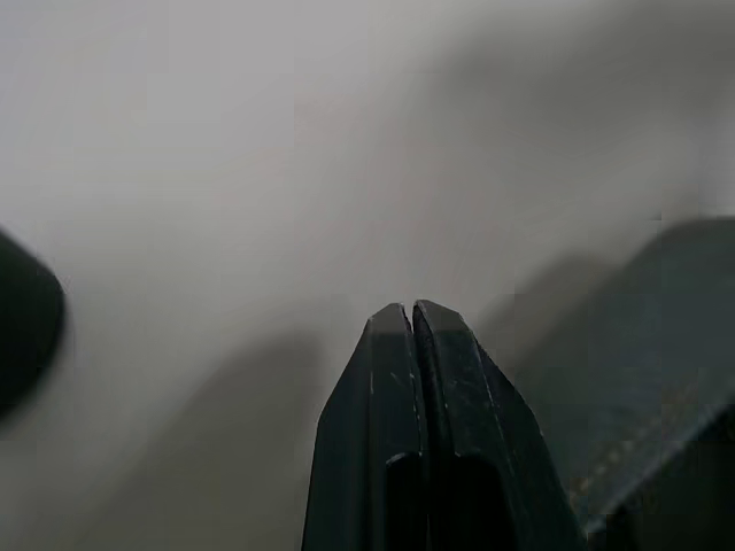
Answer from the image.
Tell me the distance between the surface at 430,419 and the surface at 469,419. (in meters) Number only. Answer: 0.006
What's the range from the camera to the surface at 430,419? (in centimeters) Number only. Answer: 6.6
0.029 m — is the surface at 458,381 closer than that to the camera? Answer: No.
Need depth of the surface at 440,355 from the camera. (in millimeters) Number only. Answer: 71
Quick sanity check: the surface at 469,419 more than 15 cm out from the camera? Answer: No.
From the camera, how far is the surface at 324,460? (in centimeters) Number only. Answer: 6.1
